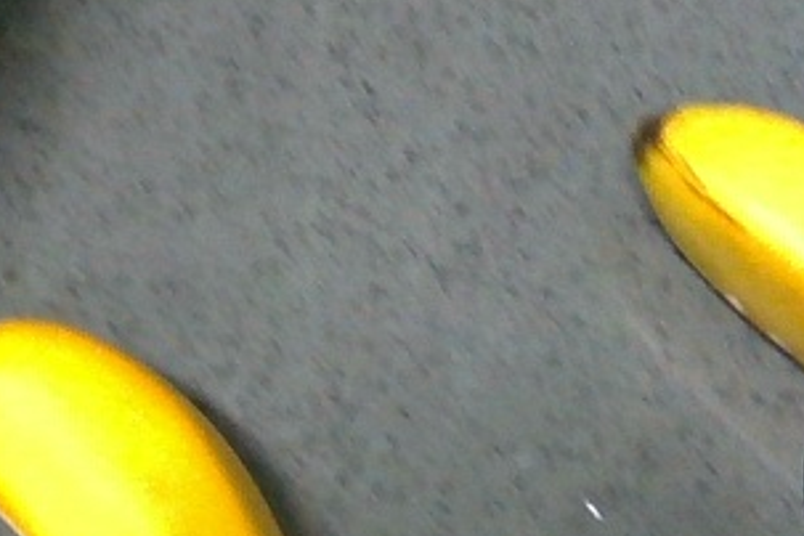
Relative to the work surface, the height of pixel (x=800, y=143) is 3.5 centimeters.
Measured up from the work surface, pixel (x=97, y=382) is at 3.3 centimeters.
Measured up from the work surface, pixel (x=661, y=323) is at 0.0 centimeters.
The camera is 20.7 centimeters above the work surface.
